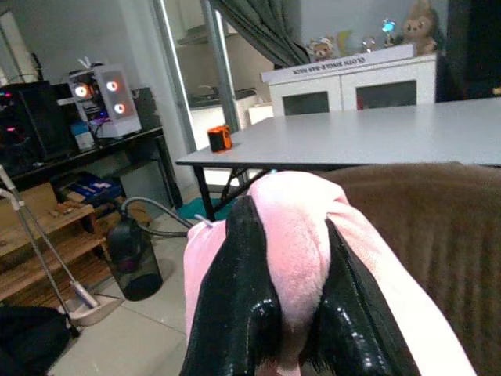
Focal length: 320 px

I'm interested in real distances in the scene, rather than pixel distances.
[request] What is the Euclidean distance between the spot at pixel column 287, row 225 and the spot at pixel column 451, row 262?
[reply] ~596 mm
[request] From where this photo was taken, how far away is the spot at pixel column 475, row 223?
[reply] The camera is 536 mm from the spot at pixel column 475, row 223.
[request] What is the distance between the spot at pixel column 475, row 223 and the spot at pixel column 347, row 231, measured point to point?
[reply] My estimate is 575 mm.
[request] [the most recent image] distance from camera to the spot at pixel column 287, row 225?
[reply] The camera is 68 mm from the spot at pixel column 287, row 225.
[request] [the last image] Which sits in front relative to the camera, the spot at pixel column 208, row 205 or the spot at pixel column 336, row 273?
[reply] The spot at pixel column 336, row 273, I think.
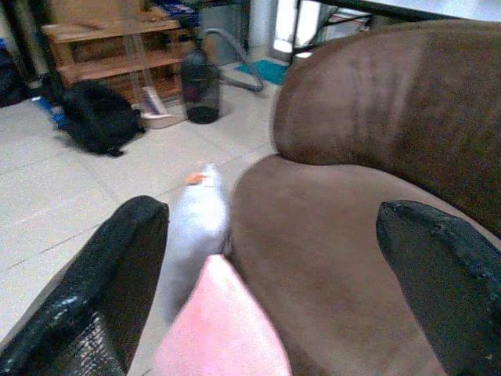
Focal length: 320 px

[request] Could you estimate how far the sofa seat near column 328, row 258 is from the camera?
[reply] The camera is 552 mm from the sofa seat near column 328, row 258.
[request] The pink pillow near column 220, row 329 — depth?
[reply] Looks like 536 mm.
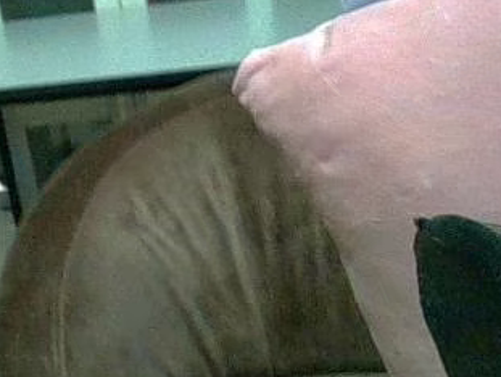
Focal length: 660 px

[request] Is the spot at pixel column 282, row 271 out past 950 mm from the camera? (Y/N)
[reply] N.
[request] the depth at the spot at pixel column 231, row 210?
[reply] The depth is 741 mm.
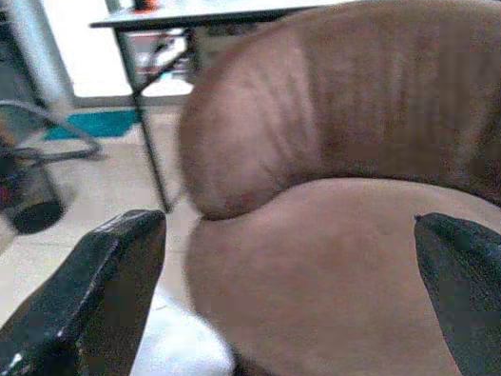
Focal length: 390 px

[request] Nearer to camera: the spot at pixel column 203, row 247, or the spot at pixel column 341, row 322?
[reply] Should be the spot at pixel column 341, row 322.
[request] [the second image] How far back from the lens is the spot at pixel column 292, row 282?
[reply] Around 533 mm.
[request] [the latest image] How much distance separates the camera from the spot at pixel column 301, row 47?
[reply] That's 809 mm.
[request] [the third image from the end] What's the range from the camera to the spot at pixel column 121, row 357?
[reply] 68 mm or so.
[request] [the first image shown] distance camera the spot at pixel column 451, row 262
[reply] 544 mm.
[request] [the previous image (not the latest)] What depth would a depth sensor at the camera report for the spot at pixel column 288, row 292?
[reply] The spot at pixel column 288, row 292 sits about 761 mm away.
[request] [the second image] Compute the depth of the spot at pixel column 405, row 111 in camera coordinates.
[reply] Estimated at 746 mm.
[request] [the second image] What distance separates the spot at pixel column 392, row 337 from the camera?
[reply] It's 460 mm away.
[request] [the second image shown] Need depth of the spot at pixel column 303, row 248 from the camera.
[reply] Around 571 mm.
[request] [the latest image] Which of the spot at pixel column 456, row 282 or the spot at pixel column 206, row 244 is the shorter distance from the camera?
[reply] The spot at pixel column 456, row 282 sits closer.
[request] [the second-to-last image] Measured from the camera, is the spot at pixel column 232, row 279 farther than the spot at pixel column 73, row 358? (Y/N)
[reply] Y.
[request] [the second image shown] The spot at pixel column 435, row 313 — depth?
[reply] Roughly 76 mm from the viewpoint.
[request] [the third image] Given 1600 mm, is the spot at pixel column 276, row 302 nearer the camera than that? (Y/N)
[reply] Y.
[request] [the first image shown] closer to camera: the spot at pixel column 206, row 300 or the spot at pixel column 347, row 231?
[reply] The spot at pixel column 206, row 300, it seems.
